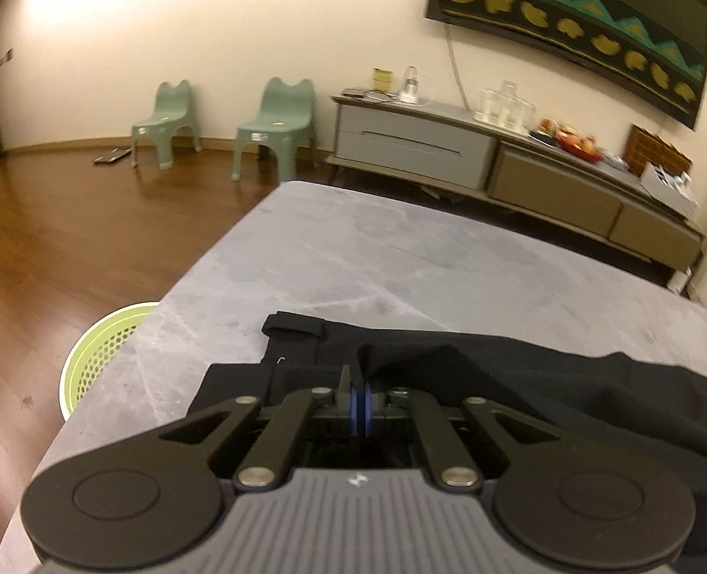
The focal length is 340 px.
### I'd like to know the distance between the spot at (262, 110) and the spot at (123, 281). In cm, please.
My estimate is 106.0 cm.

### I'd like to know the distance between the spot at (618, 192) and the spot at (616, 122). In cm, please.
My estimate is 43.9 cm.

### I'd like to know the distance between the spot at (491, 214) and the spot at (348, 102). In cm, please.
My estimate is 74.6 cm.

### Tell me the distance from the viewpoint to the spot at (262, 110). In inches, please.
Approximately 59.4 in.

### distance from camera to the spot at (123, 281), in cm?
Looks like 97.9 cm.

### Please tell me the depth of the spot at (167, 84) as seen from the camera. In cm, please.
Around 157.9 cm.

